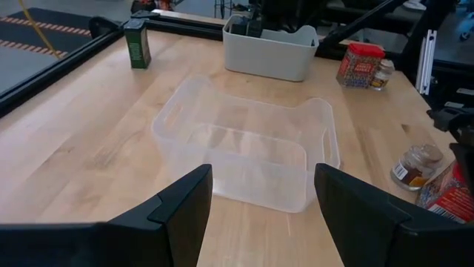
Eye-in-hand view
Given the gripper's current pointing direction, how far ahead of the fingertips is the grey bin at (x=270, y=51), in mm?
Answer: 404 millimetres ahead.
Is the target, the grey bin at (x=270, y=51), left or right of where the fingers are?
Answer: Right, as far as I can tell.
